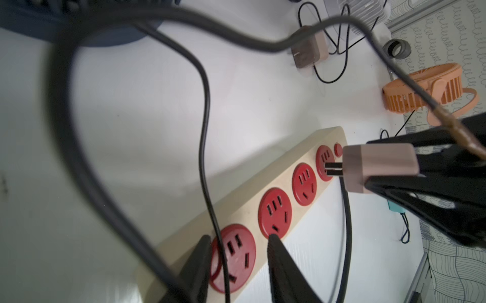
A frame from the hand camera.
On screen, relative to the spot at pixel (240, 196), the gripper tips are lower.
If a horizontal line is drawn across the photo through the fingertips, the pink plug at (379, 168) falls above it.
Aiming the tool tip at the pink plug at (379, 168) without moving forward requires 0.105 meters to the right and 0.017 meters up.
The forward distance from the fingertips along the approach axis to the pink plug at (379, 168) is 0.047 meters.
